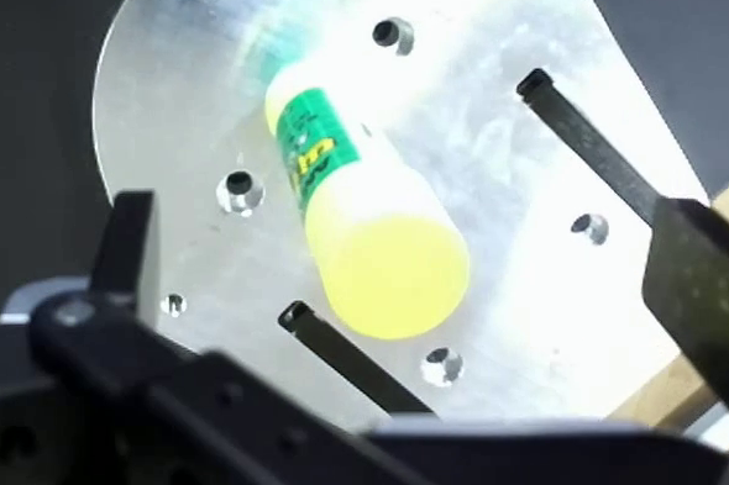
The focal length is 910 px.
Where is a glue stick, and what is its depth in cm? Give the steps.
Location: (389, 251)
Endpoints: (303, 218), (421, 176)
Apparent span = sqrt((421 - 303)^2 + (218 - 176)^2) = 125 px
Real span: about 2.8 cm
Distance = focal length * real span / apparent span = 910 * 2.8 / 125 = 20.4 cm
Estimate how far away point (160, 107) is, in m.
0.292
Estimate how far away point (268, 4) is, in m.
0.284
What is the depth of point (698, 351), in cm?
14.2
